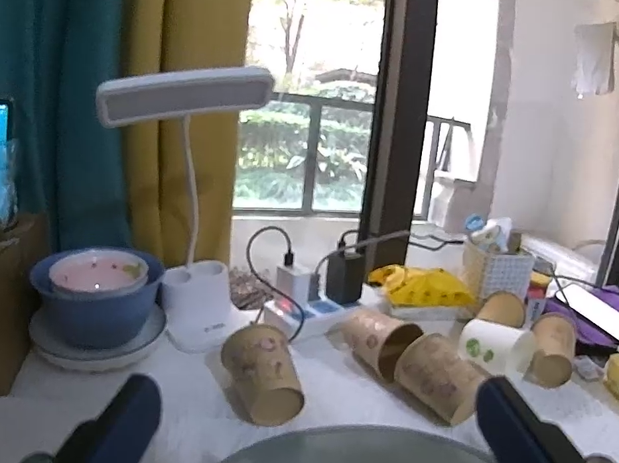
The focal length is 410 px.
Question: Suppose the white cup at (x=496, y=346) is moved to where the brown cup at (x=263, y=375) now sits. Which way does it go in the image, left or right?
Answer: Left.

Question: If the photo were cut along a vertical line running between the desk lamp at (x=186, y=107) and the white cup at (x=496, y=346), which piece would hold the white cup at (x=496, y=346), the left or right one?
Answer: Right.

